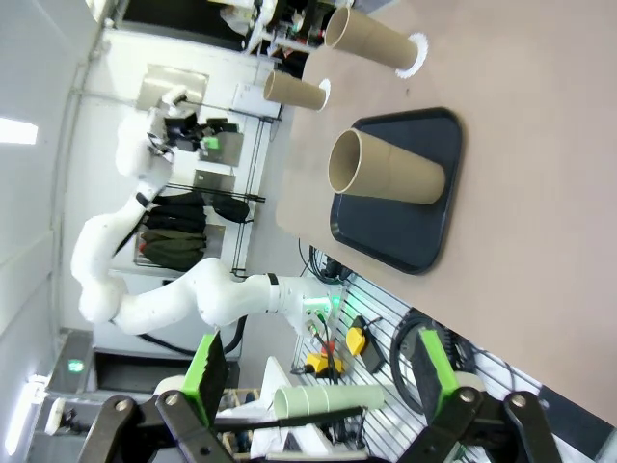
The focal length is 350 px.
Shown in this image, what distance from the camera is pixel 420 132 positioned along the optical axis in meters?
0.544

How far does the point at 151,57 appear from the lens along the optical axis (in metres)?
3.588

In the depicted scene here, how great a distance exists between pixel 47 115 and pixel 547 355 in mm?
3970

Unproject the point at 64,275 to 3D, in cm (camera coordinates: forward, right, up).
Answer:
(373.7, -319.6, -45.2)

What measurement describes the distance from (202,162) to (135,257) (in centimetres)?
144.9

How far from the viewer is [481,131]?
0.427 m

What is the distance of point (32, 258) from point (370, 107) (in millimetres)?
3641

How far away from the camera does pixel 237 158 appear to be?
4202 mm

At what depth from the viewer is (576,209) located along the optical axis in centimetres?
29.6

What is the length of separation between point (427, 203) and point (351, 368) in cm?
57.3

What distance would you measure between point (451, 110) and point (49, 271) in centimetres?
436.4

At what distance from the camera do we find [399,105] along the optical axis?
60.4 cm

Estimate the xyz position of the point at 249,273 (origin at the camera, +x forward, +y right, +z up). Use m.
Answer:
(4.301, -0.754, -0.410)

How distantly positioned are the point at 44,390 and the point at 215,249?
2.704 metres

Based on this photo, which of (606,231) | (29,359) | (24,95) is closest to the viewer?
(606,231)

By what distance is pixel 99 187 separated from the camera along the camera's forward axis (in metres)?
3.710

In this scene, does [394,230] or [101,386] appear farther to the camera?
[101,386]

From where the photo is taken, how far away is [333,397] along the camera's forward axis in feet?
2.301

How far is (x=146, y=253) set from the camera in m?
3.858

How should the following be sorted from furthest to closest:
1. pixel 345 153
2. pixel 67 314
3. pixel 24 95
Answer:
pixel 67 314 → pixel 24 95 → pixel 345 153

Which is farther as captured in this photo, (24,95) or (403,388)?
(24,95)

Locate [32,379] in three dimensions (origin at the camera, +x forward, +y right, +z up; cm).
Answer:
(270.2, -301.8, -151.1)
